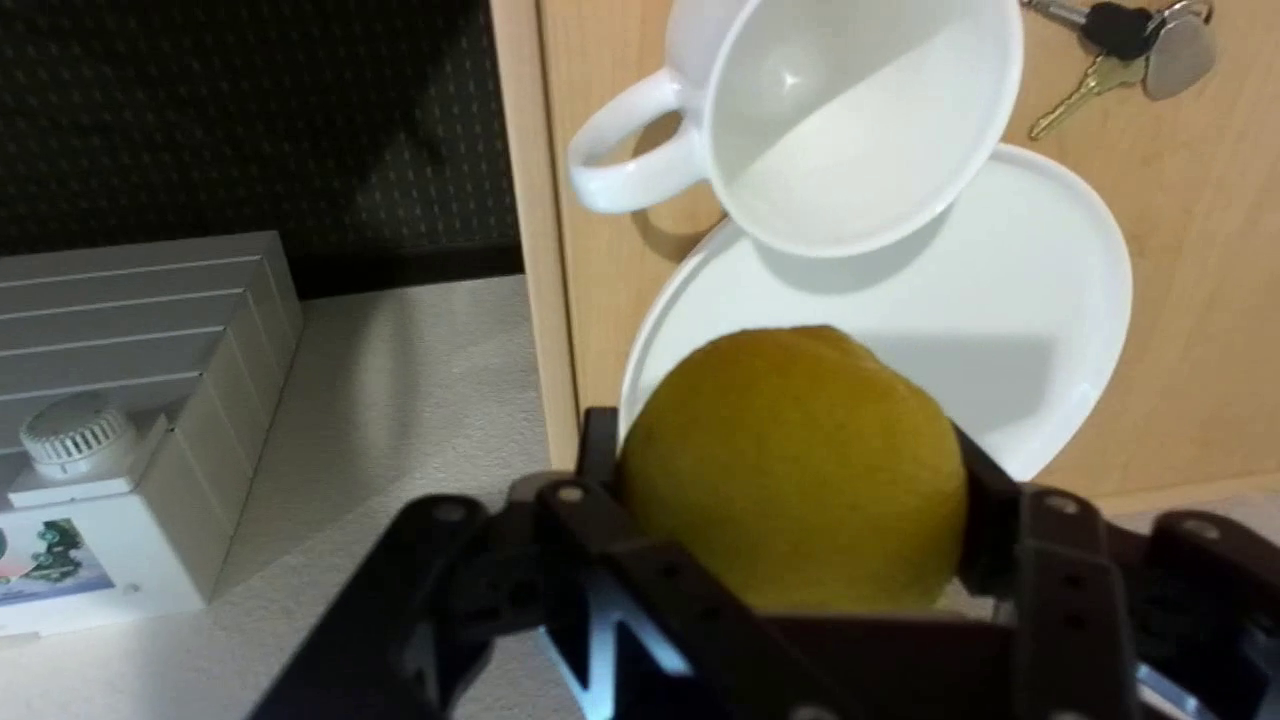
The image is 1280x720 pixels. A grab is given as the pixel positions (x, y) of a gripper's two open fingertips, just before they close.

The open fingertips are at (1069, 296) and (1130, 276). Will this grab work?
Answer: Yes

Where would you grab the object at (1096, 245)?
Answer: [[1042, 302], [1157, 246]]

